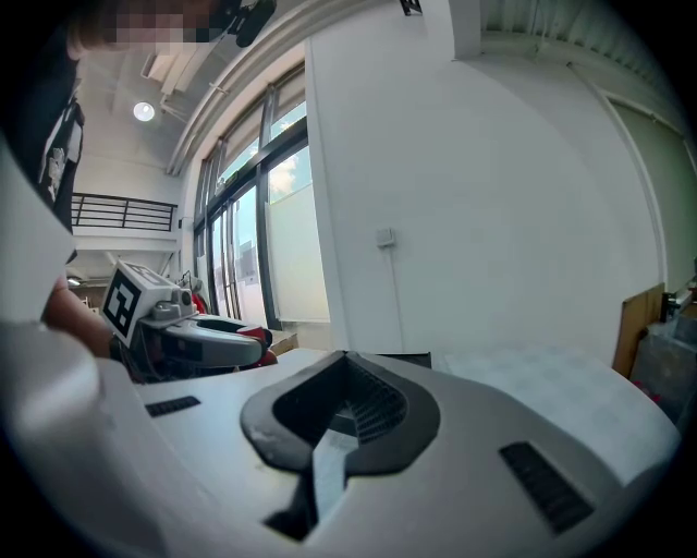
[request] Going by depth from the camera, is pixel (x=205, y=304) the nearer one relative to pixel (x=358, y=291)? Format: JSON
[reply] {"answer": false}
[request] does the camera sit more than 50 cm from pixel (x=350, y=336)
Format: JSON
[reply] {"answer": true}
[request] Would you say pixel (x=497, y=339) sits under 30 cm away from the camera? Format: JSON
[reply] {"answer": false}
[request] Using depth, how far is pixel (x=205, y=304) from pixel (x=242, y=299), in cm? Format: JSON
[reply] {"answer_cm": 103.7}
